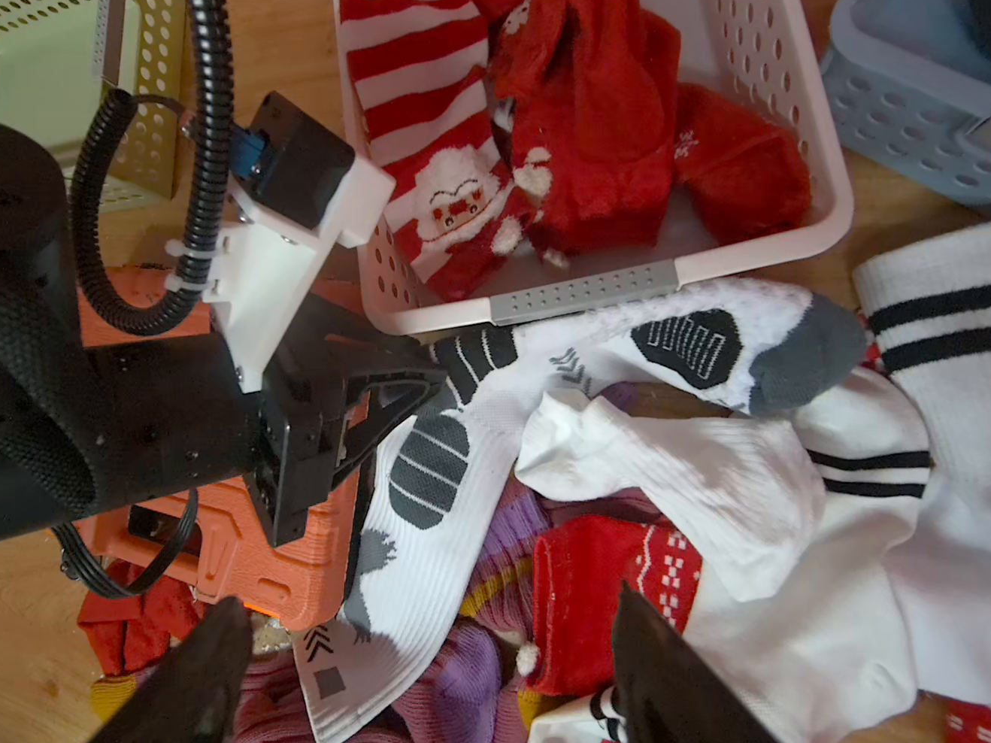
Left/right direction to push the white basket @ <765, 50> to the white sock @ <429, 489>: left.
Side of the gripper the blue basket @ <899, 97> is on (as seen in the image): right
Toward the white basket @ <765, 50>, the white sock @ <429, 489> must move in the image in this vertical direction: up.
